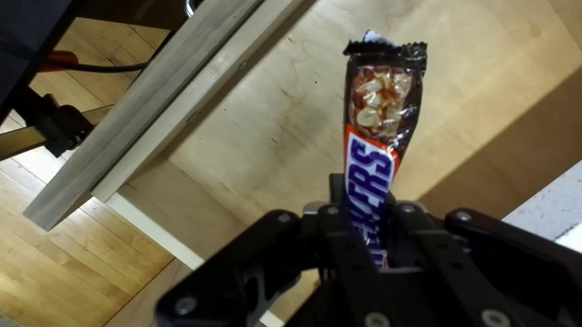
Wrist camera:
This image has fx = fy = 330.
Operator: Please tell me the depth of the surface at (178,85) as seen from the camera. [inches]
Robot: Approximately 8.3 inches
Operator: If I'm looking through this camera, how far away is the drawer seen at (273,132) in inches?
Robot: Approximately 12.6 inches
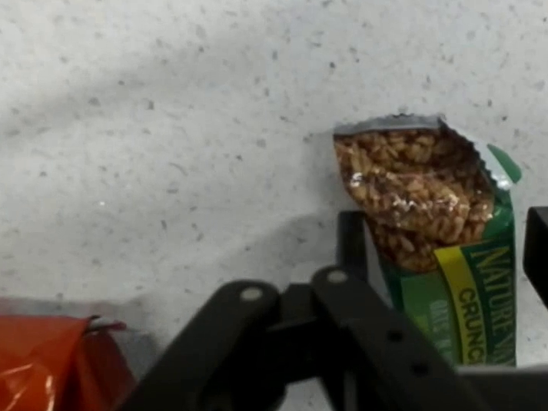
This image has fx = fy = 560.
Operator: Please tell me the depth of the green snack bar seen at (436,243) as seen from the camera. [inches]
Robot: Approximately 6.4 inches
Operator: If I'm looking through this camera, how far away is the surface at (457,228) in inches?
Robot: Approximately 6.2 inches
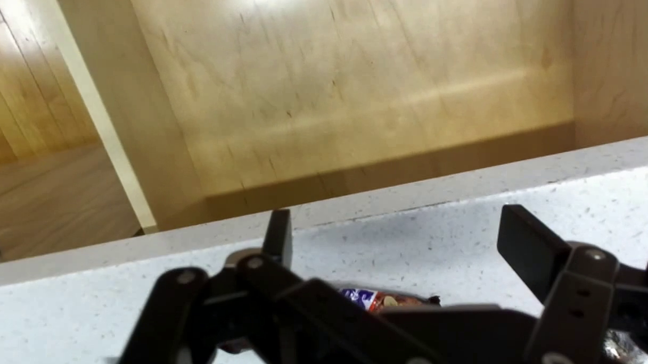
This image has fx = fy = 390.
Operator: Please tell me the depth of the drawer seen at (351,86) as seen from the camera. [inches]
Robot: Approximately 13.2 inches
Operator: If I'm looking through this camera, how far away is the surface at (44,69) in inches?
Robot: Approximately 41.3 inches
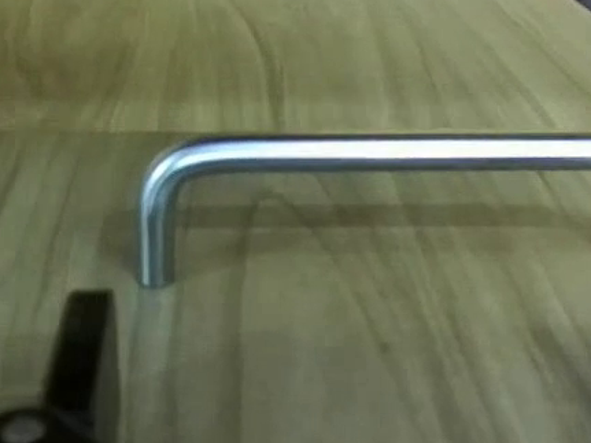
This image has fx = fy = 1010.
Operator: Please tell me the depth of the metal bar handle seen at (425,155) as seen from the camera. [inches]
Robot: Approximately 7.7 inches
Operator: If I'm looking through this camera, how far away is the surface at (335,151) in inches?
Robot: Approximately 7.7 inches
